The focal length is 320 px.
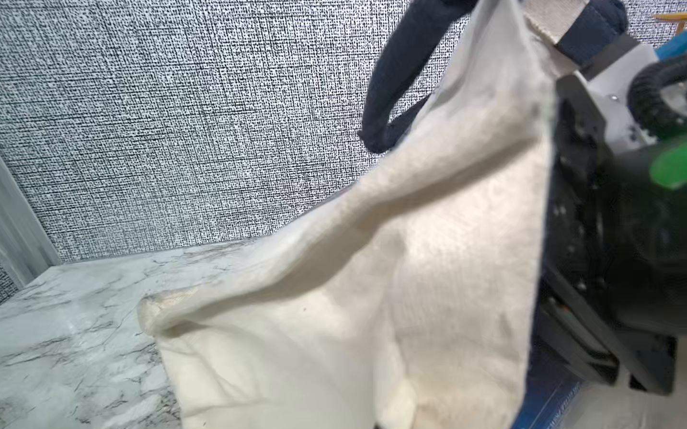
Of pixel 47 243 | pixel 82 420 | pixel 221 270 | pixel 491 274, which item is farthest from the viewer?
pixel 47 243

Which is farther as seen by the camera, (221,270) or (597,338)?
(221,270)

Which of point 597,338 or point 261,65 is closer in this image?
point 597,338

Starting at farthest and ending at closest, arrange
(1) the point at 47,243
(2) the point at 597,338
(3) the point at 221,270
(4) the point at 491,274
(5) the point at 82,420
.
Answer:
1. (1) the point at 47,243
2. (3) the point at 221,270
3. (5) the point at 82,420
4. (2) the point at 597,338
5. (4) the point at 491,274

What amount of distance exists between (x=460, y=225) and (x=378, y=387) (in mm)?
41

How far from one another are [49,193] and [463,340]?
66.6 cm

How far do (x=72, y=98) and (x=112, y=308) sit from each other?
0.277 metres

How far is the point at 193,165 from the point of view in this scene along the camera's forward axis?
21.48 inches

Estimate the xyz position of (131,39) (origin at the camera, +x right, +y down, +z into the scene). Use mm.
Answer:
(-269, -212, 481)

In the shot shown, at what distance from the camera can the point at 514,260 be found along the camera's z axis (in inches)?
2.26

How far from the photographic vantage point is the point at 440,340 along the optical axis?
0.226ft

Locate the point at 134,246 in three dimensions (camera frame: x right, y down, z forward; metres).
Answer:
(-0.334, 0.052, 0.589)

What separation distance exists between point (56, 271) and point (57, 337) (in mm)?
176

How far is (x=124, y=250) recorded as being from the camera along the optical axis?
589mm

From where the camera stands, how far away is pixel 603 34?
134 millimetres

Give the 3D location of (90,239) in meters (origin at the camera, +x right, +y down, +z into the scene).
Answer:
(-0.391, 0.040, 0.582)

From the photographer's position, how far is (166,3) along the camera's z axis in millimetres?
466

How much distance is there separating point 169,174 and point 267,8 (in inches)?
10.77

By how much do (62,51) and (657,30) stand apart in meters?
0.904

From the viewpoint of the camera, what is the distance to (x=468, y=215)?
6.3 cm

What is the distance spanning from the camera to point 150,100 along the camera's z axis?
1.675 feet

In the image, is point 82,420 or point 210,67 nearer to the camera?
point 82,420

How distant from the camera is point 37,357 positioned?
1.219 feet
